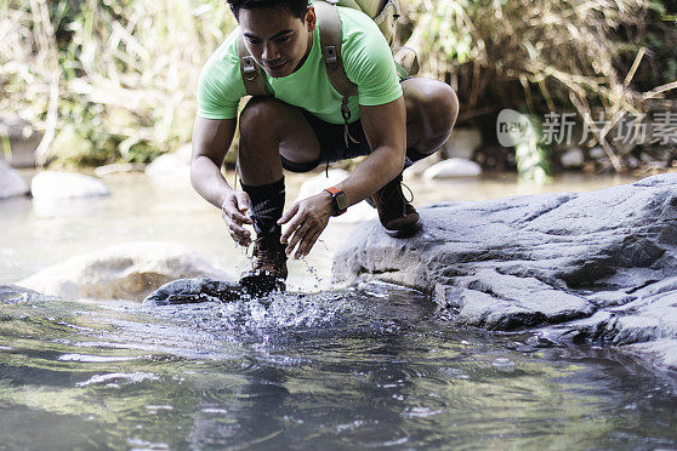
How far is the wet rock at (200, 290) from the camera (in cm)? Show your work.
Endpoints: (145, 299), (244, 293)
True span: about 33.5 cm
Apparent span = sqrt((244 - 145)^2 + (299 - 293)^2) = 99 px
Focal length: about 860 px
Depth = focal length * true span / apparent span = 860 * 33.5 / 99 = 291.0 cm
